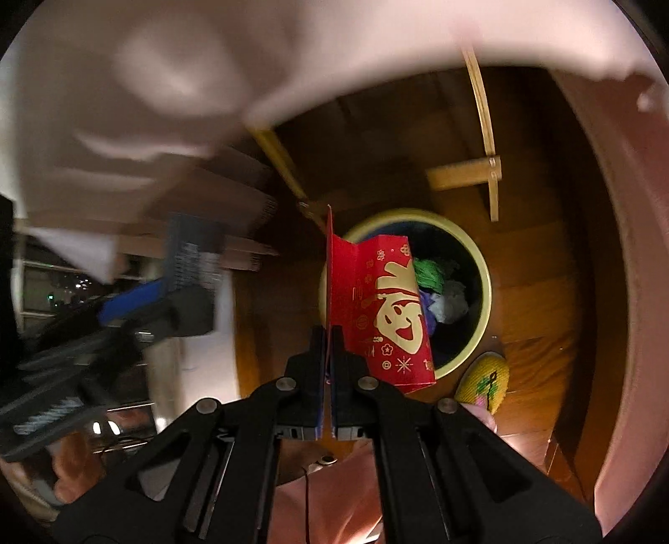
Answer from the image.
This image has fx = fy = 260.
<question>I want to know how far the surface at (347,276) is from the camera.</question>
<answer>15.9 cm</answer>
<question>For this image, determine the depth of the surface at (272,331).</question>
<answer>73.1 cm</answer>
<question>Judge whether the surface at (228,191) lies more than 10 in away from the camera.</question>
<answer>yes</answer>
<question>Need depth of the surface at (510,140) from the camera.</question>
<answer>45.2 cm</answer>
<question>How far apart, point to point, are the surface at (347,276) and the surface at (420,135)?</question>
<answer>59.2 cm</answer>
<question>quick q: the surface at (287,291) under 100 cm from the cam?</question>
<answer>yes</answer>
